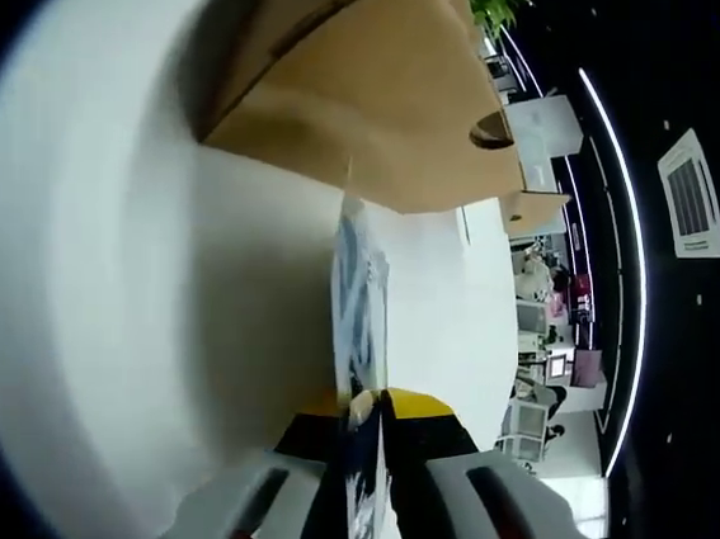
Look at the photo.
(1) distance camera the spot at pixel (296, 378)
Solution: 10.7 centimetres
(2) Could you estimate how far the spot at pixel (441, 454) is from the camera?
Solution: 6.0 centimetres
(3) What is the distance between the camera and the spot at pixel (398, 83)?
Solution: 6.3 centimetres
